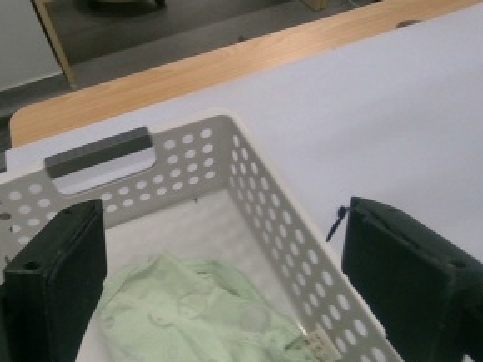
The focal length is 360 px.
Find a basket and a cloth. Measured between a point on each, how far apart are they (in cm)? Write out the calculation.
Basket: at (102, 154), depth ~ 26.0 cm
Cloth: at (210, 332), depth ~ 24.0 cm
Difference in the image plane ~ 14.3 cm
Depth difference = 26.0 - 24.0 = 2.0 cm
Straight-line distance = sqrt(difference in the image plane**2 + depth difference**2) = sqrt(14.3**2 + 2.0**2) = 14.4 cm
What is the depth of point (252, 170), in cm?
25.9
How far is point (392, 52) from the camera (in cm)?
42.8
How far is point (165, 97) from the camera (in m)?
0.446
